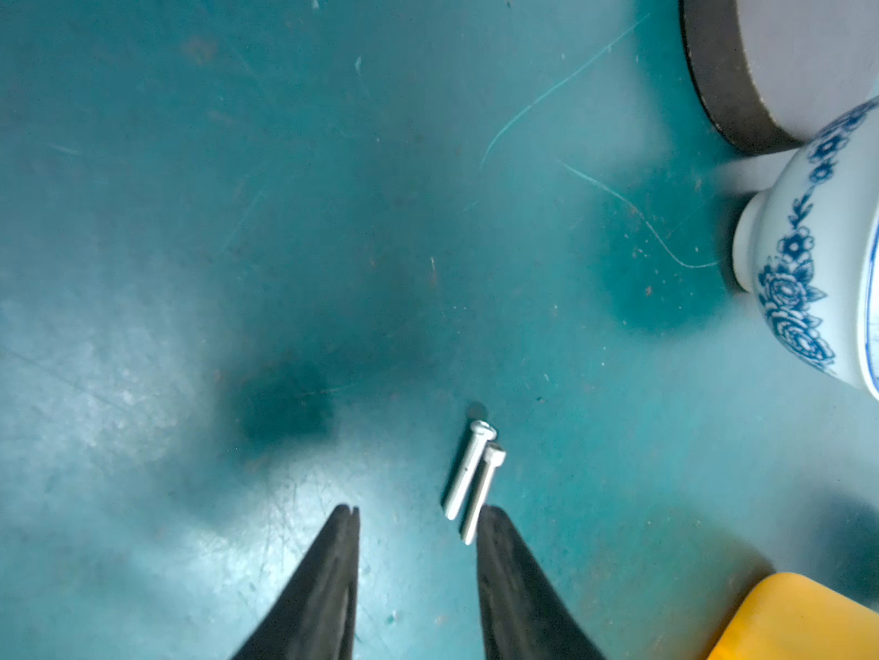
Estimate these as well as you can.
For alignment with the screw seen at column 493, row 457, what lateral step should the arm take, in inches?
Right 1.0 inches.
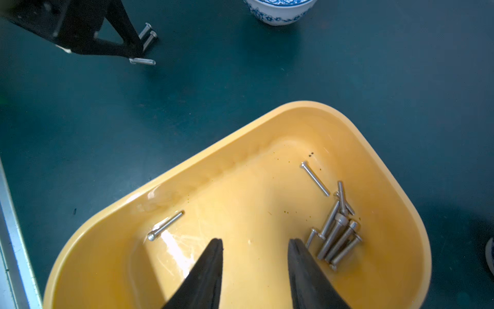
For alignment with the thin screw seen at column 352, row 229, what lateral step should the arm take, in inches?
Right 4.2 inches.
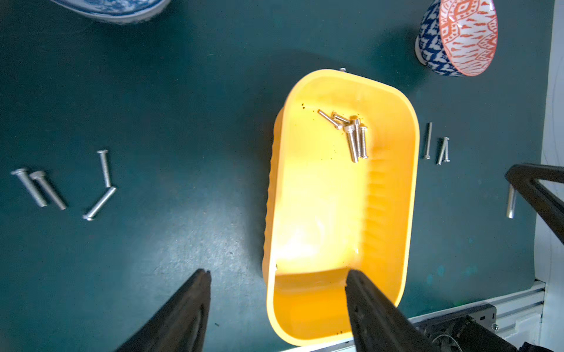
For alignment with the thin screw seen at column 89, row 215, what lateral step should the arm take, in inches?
Left 6.7 inches.
